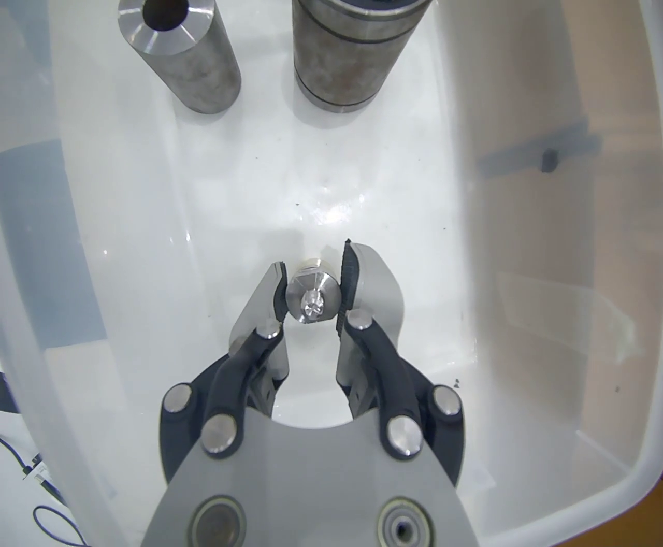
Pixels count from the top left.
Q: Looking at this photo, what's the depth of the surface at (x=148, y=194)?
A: about 142 millimetres
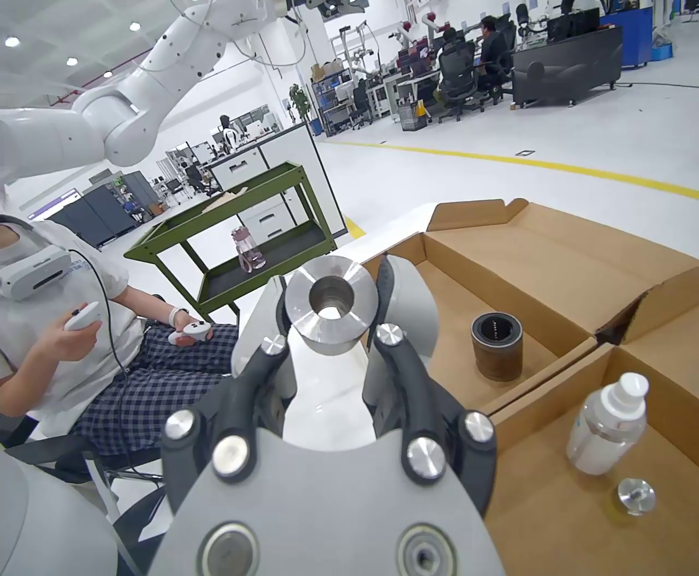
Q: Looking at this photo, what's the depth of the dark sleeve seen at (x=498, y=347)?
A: about 266 millimetres
